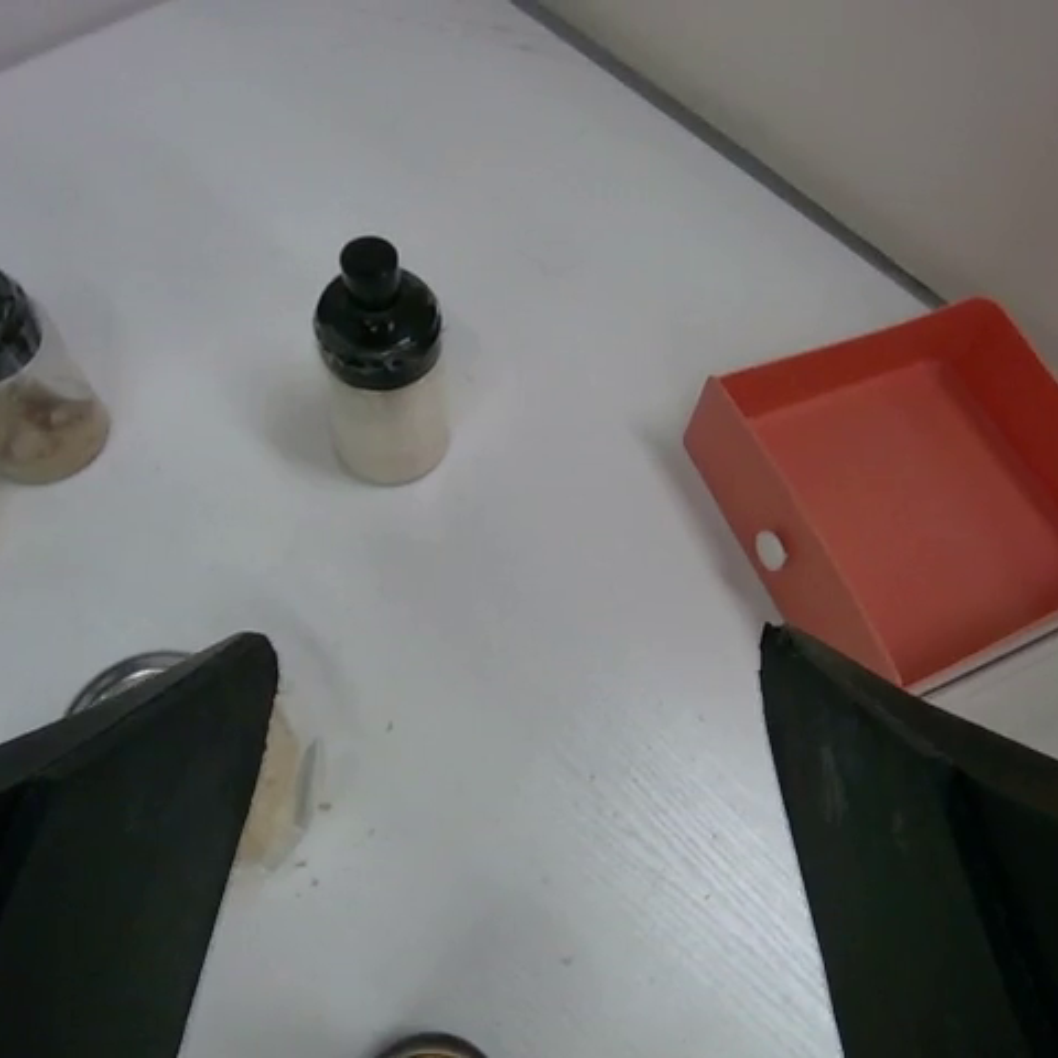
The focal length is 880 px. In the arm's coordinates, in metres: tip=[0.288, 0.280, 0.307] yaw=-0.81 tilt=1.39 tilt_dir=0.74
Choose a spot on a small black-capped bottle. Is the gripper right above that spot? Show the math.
Small black-capped bottle: at (378, 320)
Spot straight below the gripper: (471, 883)
Gap right in the picture ≈ -0.052 m
Gap up in the picture ≈ 0.214 m
Picture right, in the arm's axes = (cos(yaw), sin(yaw)) = (cos(-0.81), sin(-0.81)) = (0.689, -0.724)
Picture up, in the arm's axes = (-sin(yaw), cos(yaw)) = (0.724, 0.689)
Move = gap right * picture right + gap up * picture up = -0.052 * (0.689, -0.724) + 0.214 * (0.724, 0.689) = (0.119, 0.185) m
Goal = tip + move = (0.288, 0.280) + (0.119, 0.185) = (0.407, 0.465) m
Length of the move = sqrt(0.119^2 + 0.185^2) = 0.220 m
Lined up (within 0.02 m)? 0.220 >= 0.02, so no
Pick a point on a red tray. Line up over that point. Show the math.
Red tray: at (922, 497)
Spot straight below the gripper: (471, 883)
Gap right in the picture ≈ 0.254 m
Gap up in the picture ≈ 0.211 m
Picture right, in the arm's axes = (cos(yaw), sin(yaw)) = (cos(-0.81), sin(-0.81)) = (0.689, -0.724)
Picture up, in the arm's axes = (-sin(yaw), cos(yaw)) = (0.724, 0.689)
Move = gap right * picture right + gap up * picture up = 0.254 * (0.689, -0.724) + 0.211 * (0.724, 0.689) = (0.328, -0.039) m
Goal = tip + move = (0.288, 0.280) + (0.328, -0.039) = (0.616, 0.241) m
Length of the move = sqrt(0.328^2 + (-0.039)^2) = 0.330 m
Lined up to begin with (within 0.02 m)? 0.330 >= 0.02, so no
